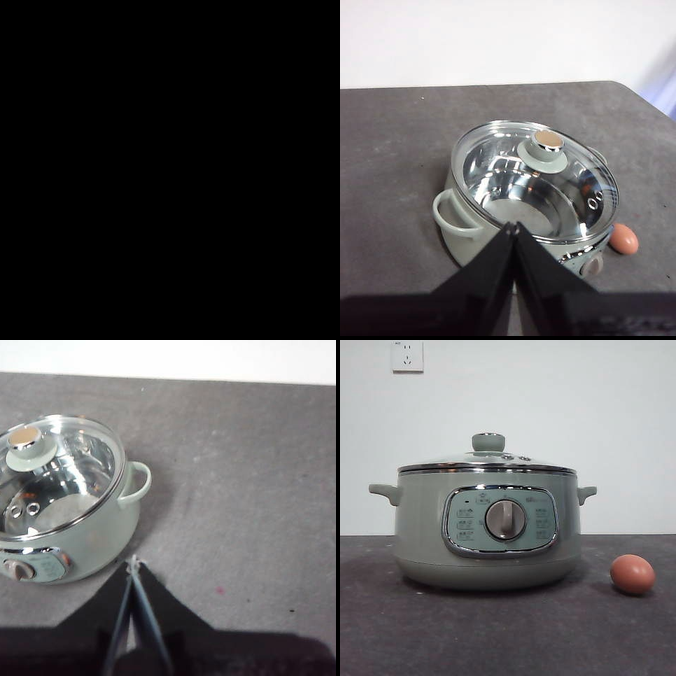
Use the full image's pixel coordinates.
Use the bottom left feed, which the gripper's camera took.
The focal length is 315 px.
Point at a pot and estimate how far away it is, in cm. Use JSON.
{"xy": [96, 539], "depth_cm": 40.7}
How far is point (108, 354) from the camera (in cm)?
79.9
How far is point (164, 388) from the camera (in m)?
0.765
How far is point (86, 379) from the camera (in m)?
0.854
